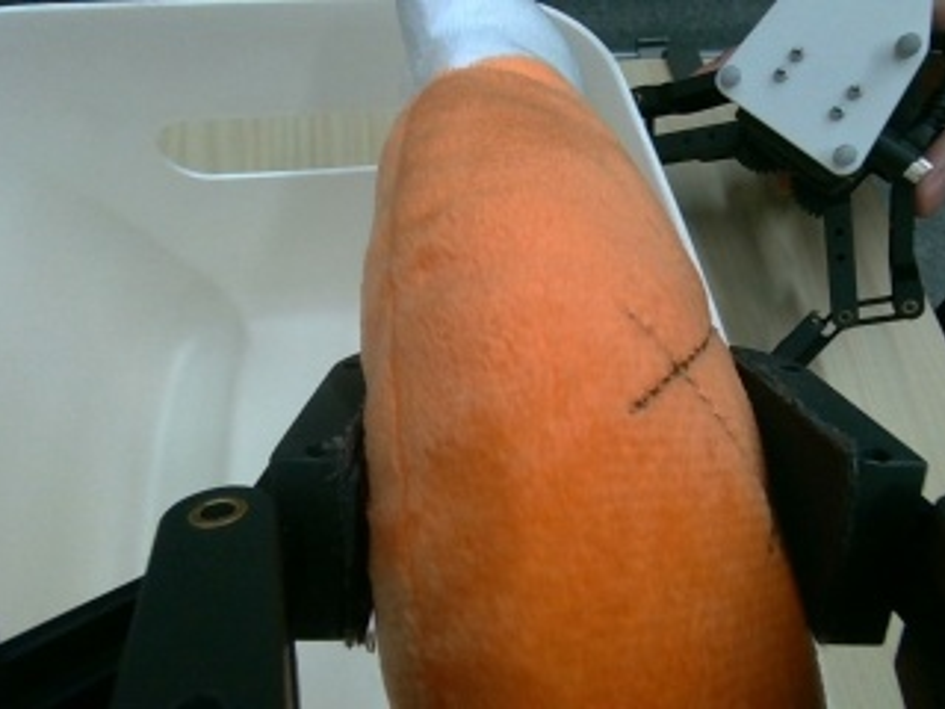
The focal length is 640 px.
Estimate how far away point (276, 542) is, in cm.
6.3
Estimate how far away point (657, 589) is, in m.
0.065
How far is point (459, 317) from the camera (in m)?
0.074
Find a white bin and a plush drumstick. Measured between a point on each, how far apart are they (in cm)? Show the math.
White bin: at (122, 288), depth: about 23.4 cm
Plush drumstick: at (583, 586), depth: about 6.4 cm
Gap in the image plane: about 15.7 cm
Depth gap = 23.4 - 6.4 = 17.0 cm
Distance = sqrt(gap in the image plane^2 + depth gap^2) = sqrt(15.7^2 + 17.0^2) = 23.1 cm
